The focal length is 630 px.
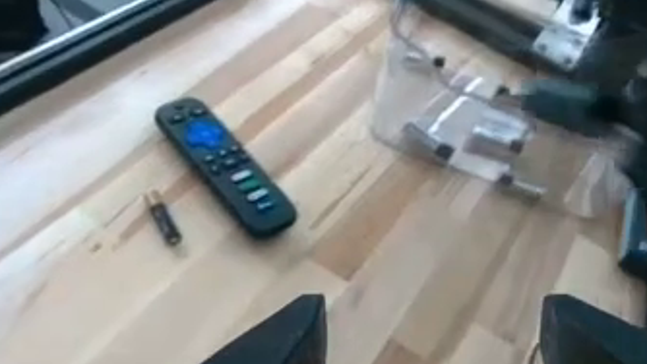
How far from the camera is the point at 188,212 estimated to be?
455 mm

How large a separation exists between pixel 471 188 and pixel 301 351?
1.552ft

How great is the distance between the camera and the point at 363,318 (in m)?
0.423

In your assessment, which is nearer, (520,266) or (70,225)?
(70,225)

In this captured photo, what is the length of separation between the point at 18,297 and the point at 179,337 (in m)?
0.096

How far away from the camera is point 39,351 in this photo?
36.6 cm

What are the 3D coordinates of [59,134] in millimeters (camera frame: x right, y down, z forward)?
(-192, -34, 481)

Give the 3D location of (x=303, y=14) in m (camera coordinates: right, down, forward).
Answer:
(-0.019, -0.172, 0.660)

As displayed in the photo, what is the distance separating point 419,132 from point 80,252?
295mm

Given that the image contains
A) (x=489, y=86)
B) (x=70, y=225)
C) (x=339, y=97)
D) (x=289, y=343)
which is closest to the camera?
(x=289, y=343)

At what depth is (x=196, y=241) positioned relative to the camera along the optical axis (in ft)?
1.442

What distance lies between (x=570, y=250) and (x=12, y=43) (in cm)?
168.4

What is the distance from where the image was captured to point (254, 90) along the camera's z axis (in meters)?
0.563

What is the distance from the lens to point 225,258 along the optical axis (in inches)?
17.14

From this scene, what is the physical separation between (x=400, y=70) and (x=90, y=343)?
1.279 feet

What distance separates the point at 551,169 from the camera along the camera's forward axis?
56.9 centimetres

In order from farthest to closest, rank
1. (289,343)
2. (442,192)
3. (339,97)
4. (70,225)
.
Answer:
(339,97), (442,192), (70,225), (289,343)

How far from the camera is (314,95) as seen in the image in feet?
1.887

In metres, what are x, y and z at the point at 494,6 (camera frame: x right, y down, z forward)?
(0.203, -0.206, 0.734)

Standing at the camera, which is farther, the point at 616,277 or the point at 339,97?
the point at 339,97

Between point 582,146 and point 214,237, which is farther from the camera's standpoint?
point 582,146

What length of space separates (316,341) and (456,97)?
0.551 meters

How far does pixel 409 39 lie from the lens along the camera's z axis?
669 mm
